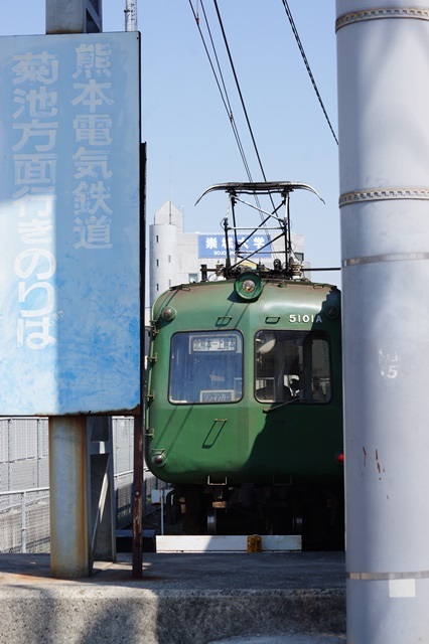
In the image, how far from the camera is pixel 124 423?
908 inches

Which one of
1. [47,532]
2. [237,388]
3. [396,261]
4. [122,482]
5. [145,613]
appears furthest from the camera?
[122,482]

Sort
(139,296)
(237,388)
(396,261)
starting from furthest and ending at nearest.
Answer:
(237,388), (139,296), (396,261)

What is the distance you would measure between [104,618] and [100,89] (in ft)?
10.6

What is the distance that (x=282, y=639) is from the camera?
5.62 meters

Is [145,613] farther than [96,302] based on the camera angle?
No

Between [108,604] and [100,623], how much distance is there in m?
0.11

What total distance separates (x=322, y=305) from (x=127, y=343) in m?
4.98

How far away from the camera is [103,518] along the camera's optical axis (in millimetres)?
7629

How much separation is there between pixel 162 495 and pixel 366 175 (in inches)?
309

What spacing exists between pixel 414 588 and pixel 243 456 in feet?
21.8

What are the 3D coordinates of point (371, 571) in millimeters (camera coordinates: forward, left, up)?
(4664, -652, -1038)

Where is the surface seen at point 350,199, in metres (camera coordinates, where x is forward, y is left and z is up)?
(4.88, -0.59, 0.53)

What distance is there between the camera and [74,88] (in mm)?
7051

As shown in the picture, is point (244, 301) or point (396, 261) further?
point (244, 301)

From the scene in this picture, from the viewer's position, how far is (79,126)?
702cm

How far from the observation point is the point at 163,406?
11438 mm

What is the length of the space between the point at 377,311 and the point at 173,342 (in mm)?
6957

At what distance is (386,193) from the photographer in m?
4.76

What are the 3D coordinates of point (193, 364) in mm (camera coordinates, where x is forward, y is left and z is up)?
(11484, 212, -439)

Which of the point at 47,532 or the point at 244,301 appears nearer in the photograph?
the point at 244,301

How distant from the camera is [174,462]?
11305 mm

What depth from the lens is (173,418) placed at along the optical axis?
11391 millimetres
